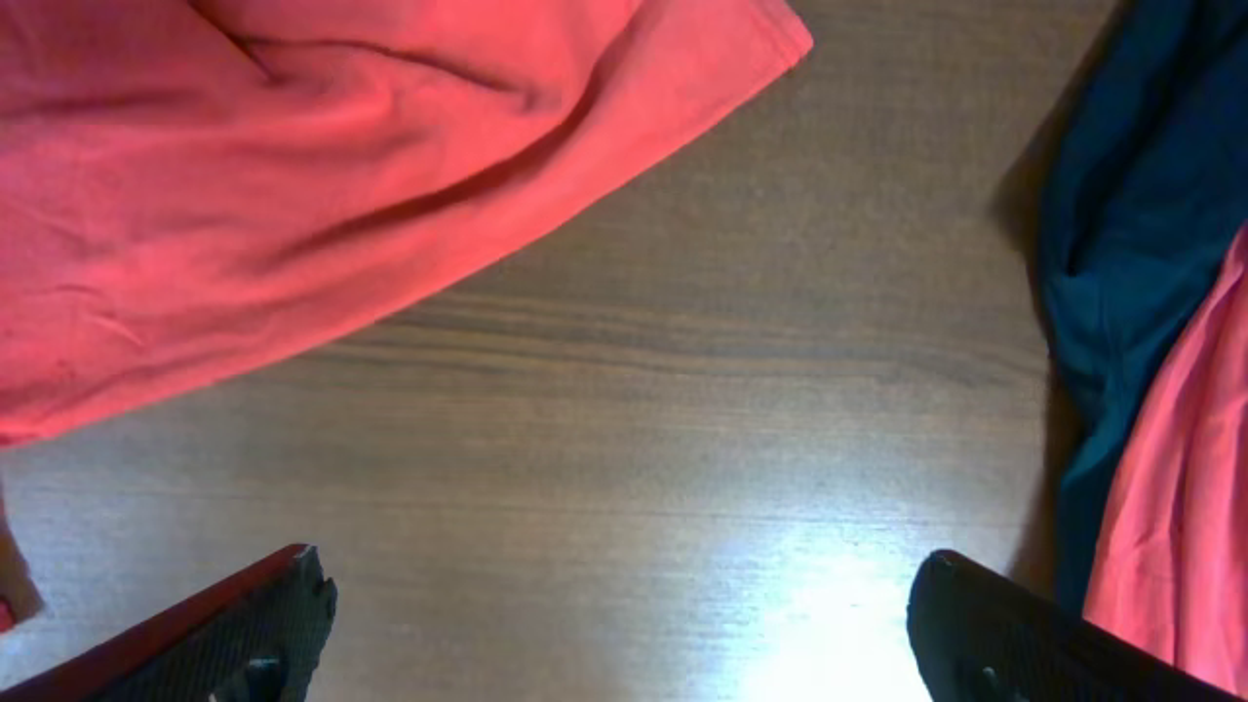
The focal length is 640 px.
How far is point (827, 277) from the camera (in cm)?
31.1
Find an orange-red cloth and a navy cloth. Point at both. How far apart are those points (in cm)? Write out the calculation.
Orange-red cloth: pixel (279, 156), depth ≈ 28.9 cm
Navy cloth: pixel (1145, 192), depth ≈ 28.8 cm
Offset across the image ≈ 39.8 cm
Depth offset = 28.9 - 28.8 = 0.1 cm
Total distance = √(offset across the image² + depth offset²) = √(39.8² + 0.1²) = 39.8 cm
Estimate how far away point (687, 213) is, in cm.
30.4
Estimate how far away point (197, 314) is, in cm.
29.2
